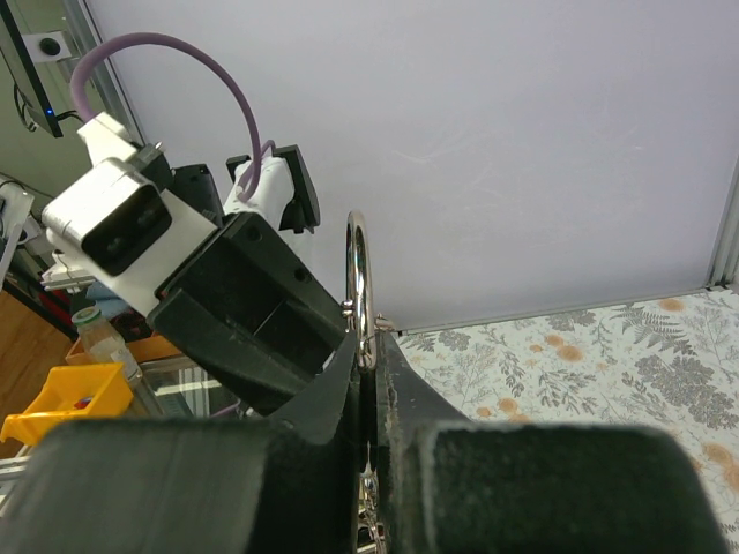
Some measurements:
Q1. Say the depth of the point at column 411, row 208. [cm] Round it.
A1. 82 cm

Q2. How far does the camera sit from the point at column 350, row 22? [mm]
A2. 666 mm

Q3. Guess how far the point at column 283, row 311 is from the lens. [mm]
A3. 253 mm

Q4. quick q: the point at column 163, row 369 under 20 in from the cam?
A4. no

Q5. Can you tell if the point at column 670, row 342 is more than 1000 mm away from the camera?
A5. no

